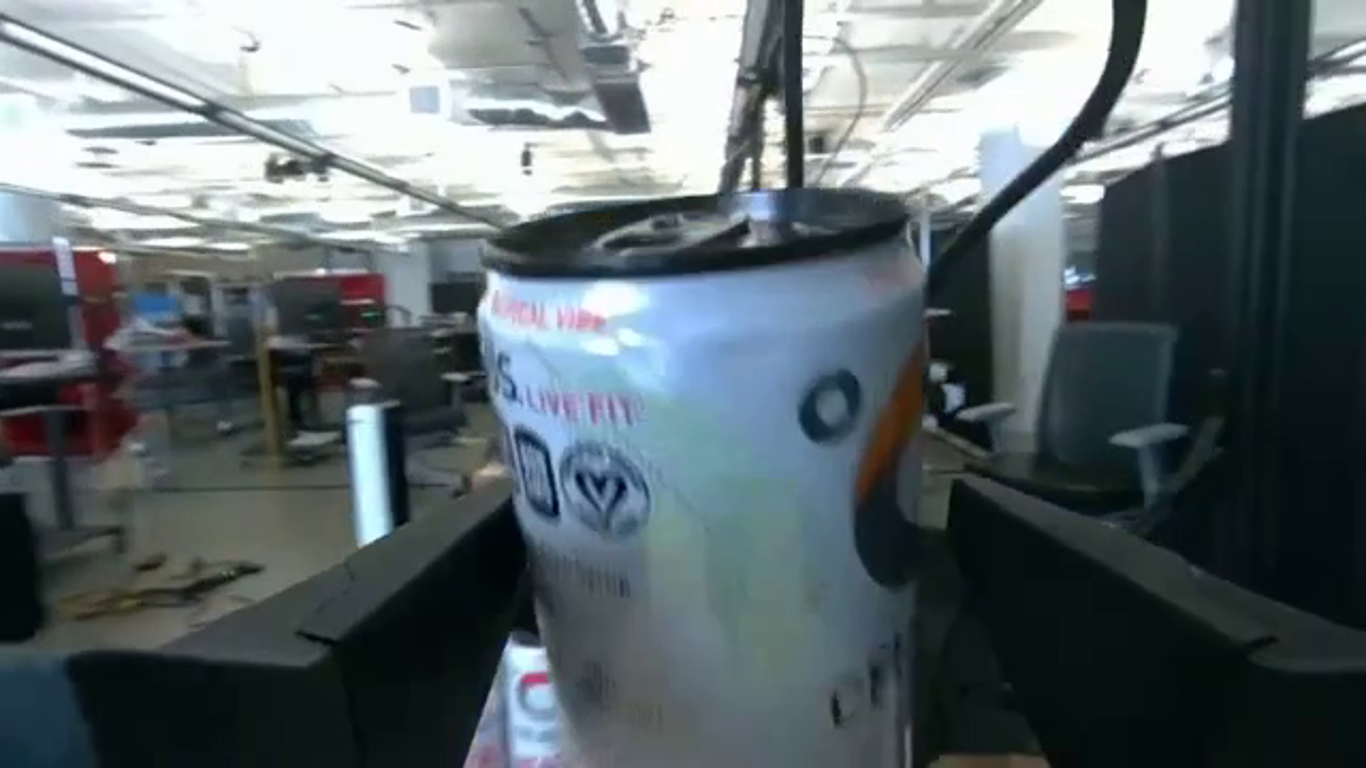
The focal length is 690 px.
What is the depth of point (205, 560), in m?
3.24
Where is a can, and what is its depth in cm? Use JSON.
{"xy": [705, 321], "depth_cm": 6.8}
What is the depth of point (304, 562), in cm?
320.2
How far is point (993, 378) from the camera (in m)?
3.86
